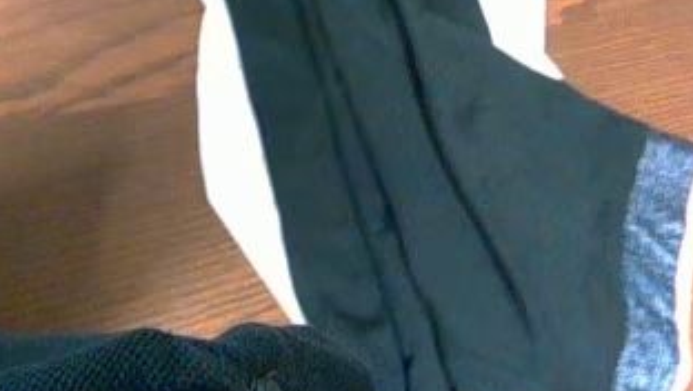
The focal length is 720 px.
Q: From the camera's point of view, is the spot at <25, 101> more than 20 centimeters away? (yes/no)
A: yes
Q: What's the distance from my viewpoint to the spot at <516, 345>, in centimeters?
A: 37.5 centimeters
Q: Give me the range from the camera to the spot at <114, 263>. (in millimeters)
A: 359 millimeters
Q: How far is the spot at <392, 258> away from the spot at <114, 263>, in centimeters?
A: 14.4 centimeters
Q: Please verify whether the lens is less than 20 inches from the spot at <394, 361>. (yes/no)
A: yes
